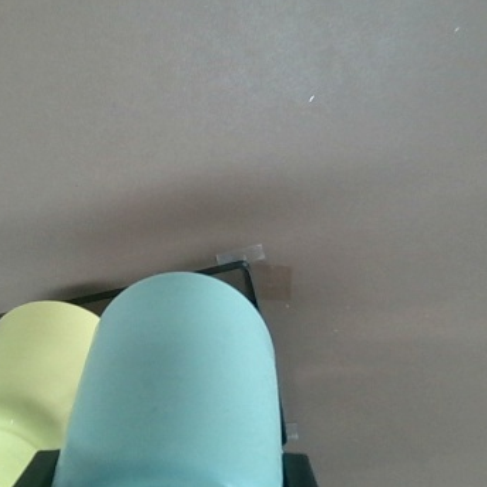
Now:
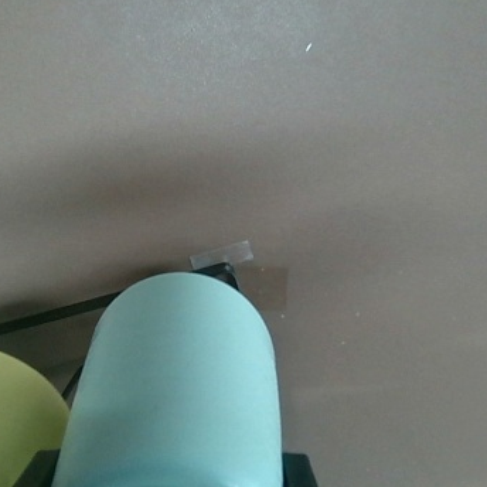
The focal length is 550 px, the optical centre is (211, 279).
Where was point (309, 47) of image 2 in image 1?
[312, 98]
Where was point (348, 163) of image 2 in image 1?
[342, 187]
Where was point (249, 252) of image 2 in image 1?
[262, 253]
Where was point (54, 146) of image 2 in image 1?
[118, 167]
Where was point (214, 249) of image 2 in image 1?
[235, 250]
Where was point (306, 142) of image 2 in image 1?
[308, 169]
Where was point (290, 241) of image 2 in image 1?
[295, 246]
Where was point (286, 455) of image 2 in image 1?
on the gripper
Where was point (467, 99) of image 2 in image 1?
[437, 140]
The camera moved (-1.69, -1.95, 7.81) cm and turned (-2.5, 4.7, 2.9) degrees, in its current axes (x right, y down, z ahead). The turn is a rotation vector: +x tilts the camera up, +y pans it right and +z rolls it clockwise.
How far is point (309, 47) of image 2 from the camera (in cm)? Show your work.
Match in image 1: (312, 98)
Lens distortion: small
With the camera's turn undone = (312, 98) rotated by (2.5, -4.7, -2.9) degrees = (257, 69)
Parallax in x = 257 - 309 = -52 px
Pixels from centre = 257 - 211 = 46 px
Depth = (focal length × move right - pixels from centre × move ahead) / parallax = (550 × (-1.69) - 46 × 7.81) / (-52) = (-929.5 - 359.26) / (-52) = -1288.76 / (-52) = 24.8 cm
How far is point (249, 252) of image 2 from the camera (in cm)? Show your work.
Match in image 1: (262, 253)
Lens distortion: small
With the camera's turn undone = (262, 253) rotated by (2.5, -4.7, -2.9) degrees = (215, 228)
Parallax in x = 215 - 249 = -34 px
Pixels from centre = 215 - 211 = 4 px
Depth = (focal length × move right - pixels from centre × move ahead) / parallax = (550 × (-1.69) - 4 × 7.81) / (-34) = (-929.5 - 31.24) / (-34) = -960.74 / (-34) = 28.3 cm
